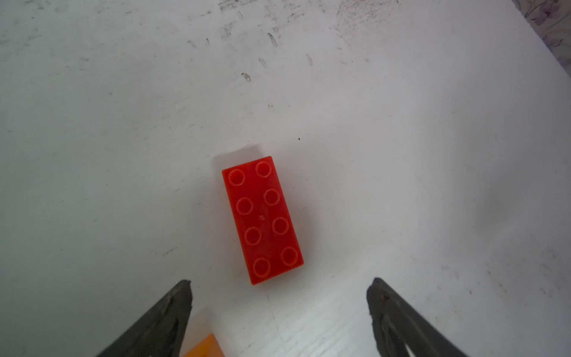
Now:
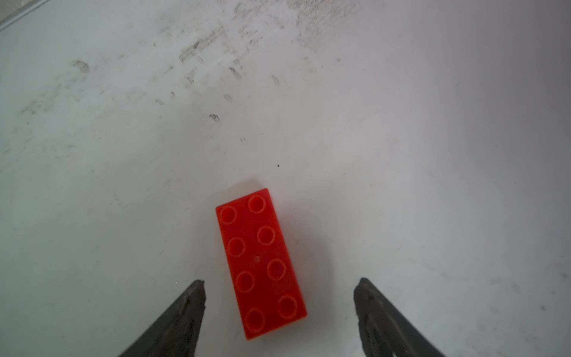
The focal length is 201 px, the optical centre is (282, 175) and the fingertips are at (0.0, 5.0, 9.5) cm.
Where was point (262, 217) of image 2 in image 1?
[268, 181]
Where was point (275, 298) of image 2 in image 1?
[279, 249]
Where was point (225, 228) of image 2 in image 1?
[233, 189]
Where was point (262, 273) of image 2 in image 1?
[268, 228]
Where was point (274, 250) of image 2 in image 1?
[278, 209]
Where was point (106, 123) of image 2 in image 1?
[130, 47]
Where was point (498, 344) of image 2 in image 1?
[437, 311]
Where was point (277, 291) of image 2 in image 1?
[281, 243]
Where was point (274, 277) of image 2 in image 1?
[278, 231]
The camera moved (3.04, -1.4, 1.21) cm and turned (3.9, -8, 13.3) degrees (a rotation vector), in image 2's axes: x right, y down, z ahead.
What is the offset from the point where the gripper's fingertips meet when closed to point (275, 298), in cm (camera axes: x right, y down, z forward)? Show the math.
In image 1: (279, 249)
Lens distortion: small
With the camera's turn undone = (279, 249) rotated by (-3.9, 8, -13.3) degrees = (327, 261)
Disparity in x = 327 - 275 = 52 px
Pixels from centre = 327 - 282 = 45 px
Depth = (focal length × move right - pixels from centre × move ahead) / disparity = (201 × 3.04 - 45 × 1.21) / 52 = (611.04 - 54.45) / 52 = 556.59 / 52 = 10.7 cm
Right of the camera ≈ -0.4 cm
Down from the camera ≈ 6.2 cm
From the fingertips = (right, down, depth) - fingertips = (-0.4, 6.2, 10.7) - (0.0, 5.0, 9.5) = (-0.4, 1.2, 1.2) cm
If I closed now, would that point be between the fingertips? maybe
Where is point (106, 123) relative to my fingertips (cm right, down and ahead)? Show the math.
In image 1: (130, 47)
Lens distortion: small
With the camera's turn undone = (130, 47) rotated by (-3.9, 8, -13.3) degrees = (154, 106)
Disparity in x = 154 - 106 = 48 px
Pixels from centre = 154 - 282 = -128 px
Depth = (focal length × move right - pixels from centre × move ahead) / disparity = (201 × 3.04 - (-128) × 1.21) / 48 = (611.04 - (-154.88)) / 48 = 765.92 / 48 = 16.0 cm
Right of the camera ≈ -14.1 cm
Down from the camera ≈ -3.9 cm
From the fingertips = (right, down, depth) - fingertips = (-14.1, -3.9, 16.0) - (0.0, 5.0, 9.5) = (-14.1, -8.9, 6.5) cm
If I closed now, would that point be between the fingertips? no
